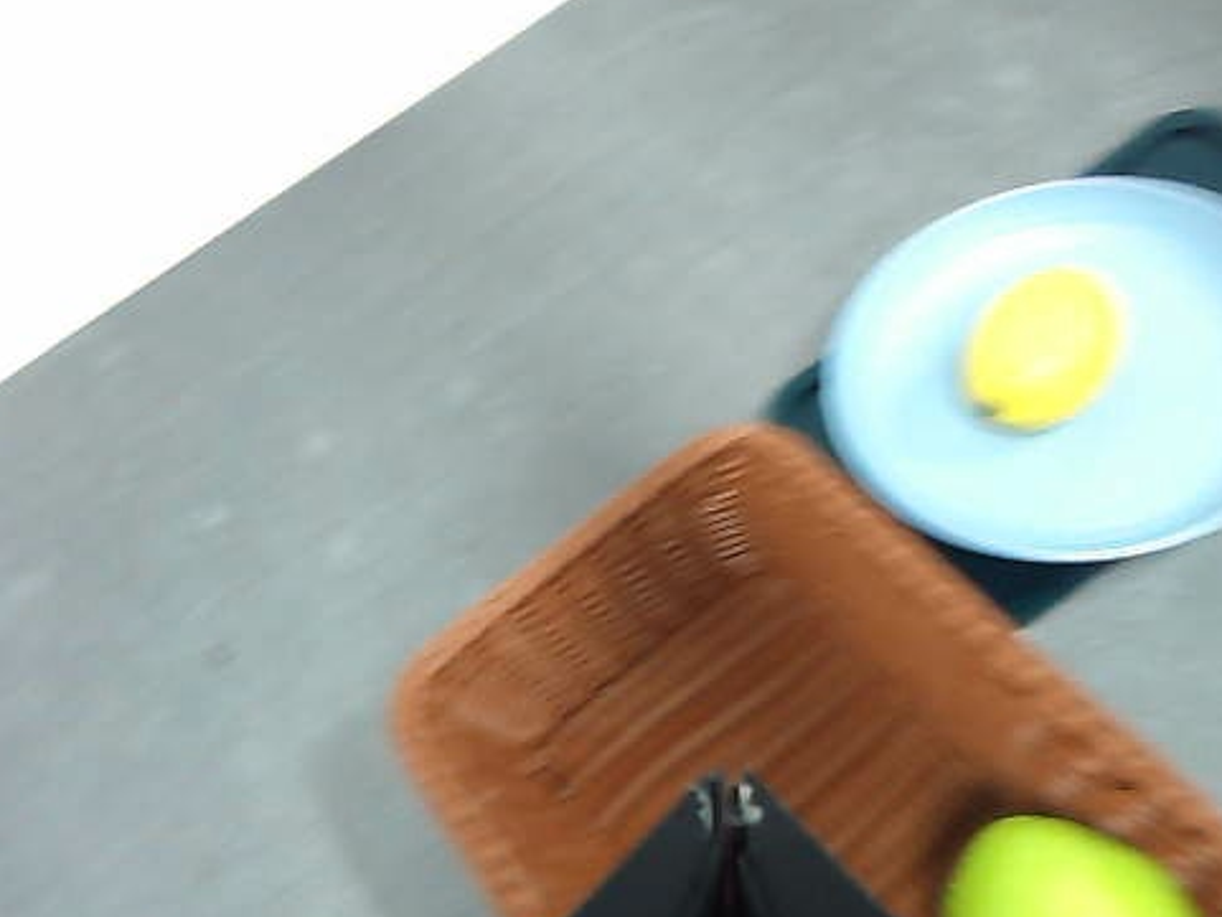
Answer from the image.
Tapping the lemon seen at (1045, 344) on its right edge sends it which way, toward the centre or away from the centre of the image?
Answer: Toward the centre
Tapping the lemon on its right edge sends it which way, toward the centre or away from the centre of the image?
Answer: Toward the centre
